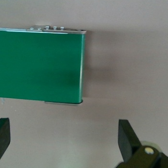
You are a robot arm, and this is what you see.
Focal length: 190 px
How far are the tips of the gripper jaws from the dark-green conveyor belt at (19, 65)?
a. 0.063 m b. 0.032 m c. 0.124 m d. 0.241 m
d
